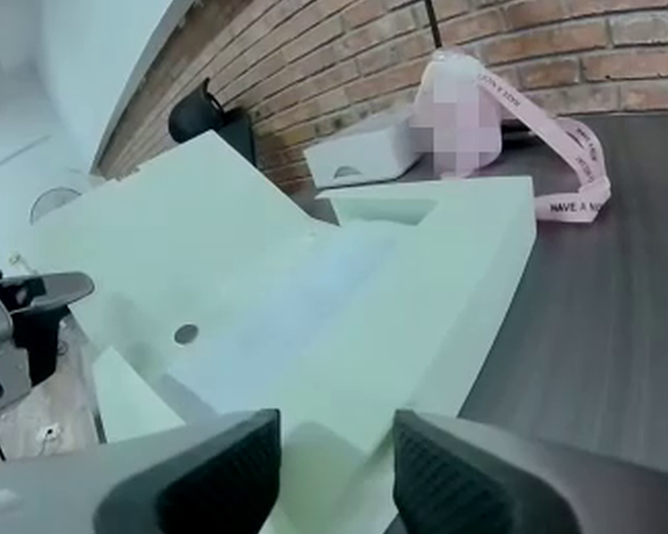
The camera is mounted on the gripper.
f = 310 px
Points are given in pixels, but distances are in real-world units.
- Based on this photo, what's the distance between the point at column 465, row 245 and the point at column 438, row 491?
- approximately 13.2 cm
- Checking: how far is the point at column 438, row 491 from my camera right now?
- approximately 7.7 cm
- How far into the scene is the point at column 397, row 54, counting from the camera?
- approximately 62.8 cm
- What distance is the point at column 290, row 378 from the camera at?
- approximately 13.7 cm
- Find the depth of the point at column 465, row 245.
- approximately 17.2 cm
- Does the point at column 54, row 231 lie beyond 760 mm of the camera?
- nope
